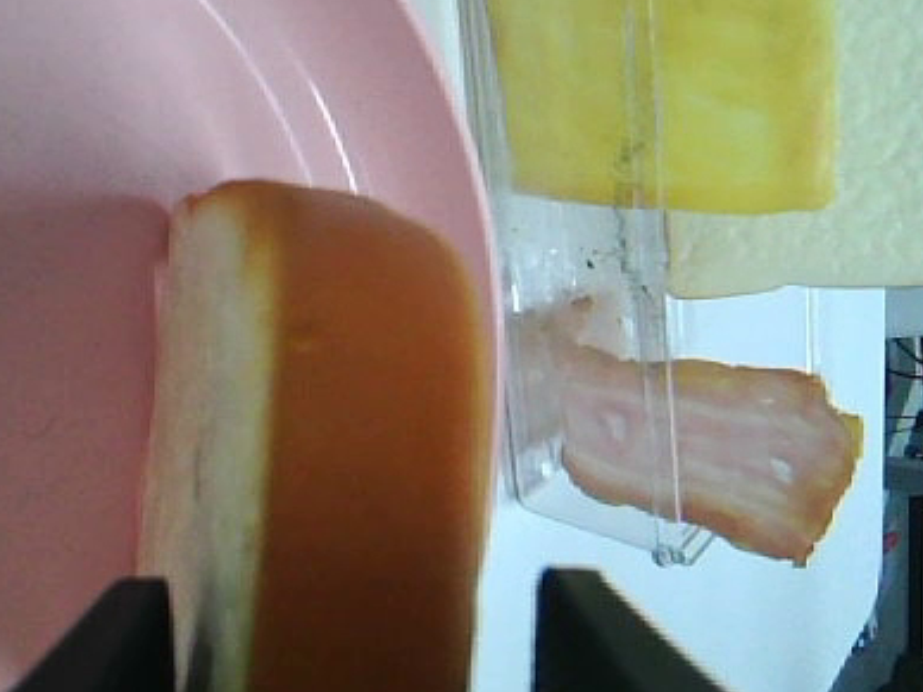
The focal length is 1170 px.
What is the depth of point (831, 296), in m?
0.575
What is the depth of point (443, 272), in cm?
9.9
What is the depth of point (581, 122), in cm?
28.3
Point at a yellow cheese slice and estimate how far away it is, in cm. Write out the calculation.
Position in the image: (738, 55)
Edge pixels: (491, 29), (833, 17)
Apparent size = √((833 - 491)² + (29 - 17)²) = 342 px
Real size ≈ 8.0 cm
Distance = focal length · real size / apparent size = 1170 · 8.0 / 342 = 27.4 cm
